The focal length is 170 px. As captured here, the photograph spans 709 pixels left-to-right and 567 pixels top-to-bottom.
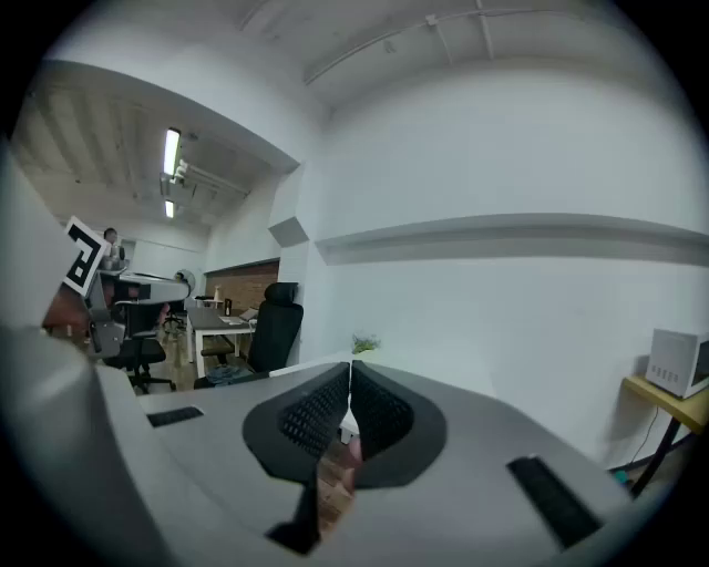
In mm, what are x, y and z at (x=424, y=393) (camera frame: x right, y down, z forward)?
(34, 57, 71)

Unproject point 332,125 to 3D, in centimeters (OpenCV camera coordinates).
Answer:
(-22.9, -153.7, 130.8)

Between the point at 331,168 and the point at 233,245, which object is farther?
the point at 233,245

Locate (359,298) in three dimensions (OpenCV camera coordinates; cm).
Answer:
(2.4, 12.1, 109.3)

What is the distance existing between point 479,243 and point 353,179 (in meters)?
0.864

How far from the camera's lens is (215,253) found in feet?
11.271

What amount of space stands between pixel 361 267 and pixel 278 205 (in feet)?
2.895

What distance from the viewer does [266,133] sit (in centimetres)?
91.3

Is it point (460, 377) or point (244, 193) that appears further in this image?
point (244, 193)

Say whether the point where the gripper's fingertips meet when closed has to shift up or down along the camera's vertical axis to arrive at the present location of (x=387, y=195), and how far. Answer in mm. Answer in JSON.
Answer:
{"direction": "up", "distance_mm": 531}

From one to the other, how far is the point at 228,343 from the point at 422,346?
3.195m

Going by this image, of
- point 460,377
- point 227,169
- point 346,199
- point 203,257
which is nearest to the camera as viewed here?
point 460,377

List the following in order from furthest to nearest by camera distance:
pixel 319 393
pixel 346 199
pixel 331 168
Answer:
pixel 331 168 → pixel 346 199 → pixel 319 393

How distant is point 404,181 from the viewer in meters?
0.823

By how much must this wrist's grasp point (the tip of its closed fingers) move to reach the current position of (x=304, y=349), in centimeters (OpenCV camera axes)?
(-36.1, 44.1, 100.7)

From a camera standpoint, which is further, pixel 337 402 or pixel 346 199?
pixel 346 199

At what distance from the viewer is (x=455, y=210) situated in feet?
2.195

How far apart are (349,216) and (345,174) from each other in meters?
0.369

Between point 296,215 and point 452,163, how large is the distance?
1003 millimetres

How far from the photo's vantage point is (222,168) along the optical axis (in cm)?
223.9

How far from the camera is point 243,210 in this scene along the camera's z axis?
2530 millimetres

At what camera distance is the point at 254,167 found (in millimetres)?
2366

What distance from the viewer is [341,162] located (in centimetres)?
113.3

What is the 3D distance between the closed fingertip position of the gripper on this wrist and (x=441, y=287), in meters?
0.848

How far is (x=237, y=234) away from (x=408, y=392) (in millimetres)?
3252

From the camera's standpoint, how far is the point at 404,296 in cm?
92.8

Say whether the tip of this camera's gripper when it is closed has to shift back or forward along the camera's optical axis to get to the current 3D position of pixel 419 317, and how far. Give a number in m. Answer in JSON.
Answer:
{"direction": "forward", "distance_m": 0.760}
